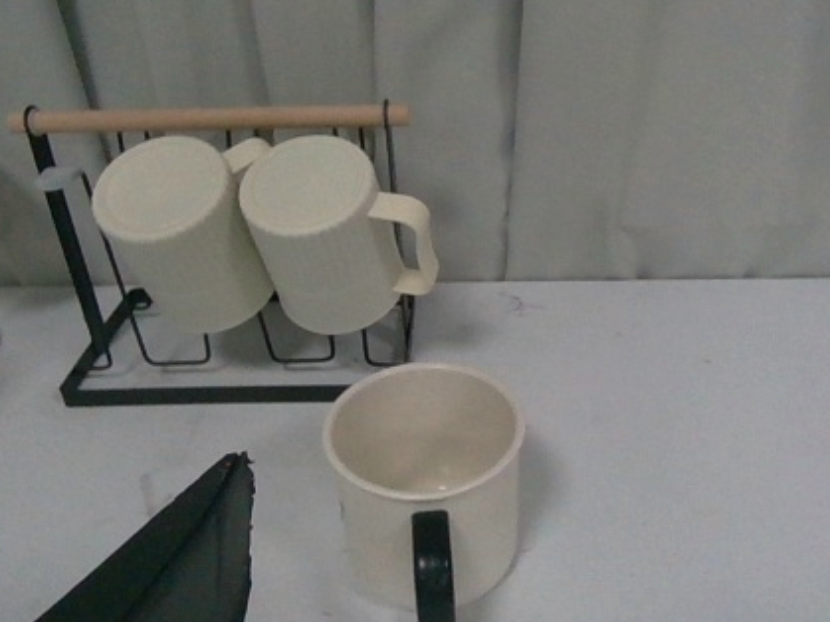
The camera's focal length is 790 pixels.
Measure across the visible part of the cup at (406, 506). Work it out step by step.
Real span ≈ 8.1 cm
Edges: (341, 506), (518, 506)
Apparent span = 518 − 341 = 177 px
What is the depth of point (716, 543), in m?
0.411
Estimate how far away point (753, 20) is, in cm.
50.0
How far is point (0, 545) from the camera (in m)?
0.412
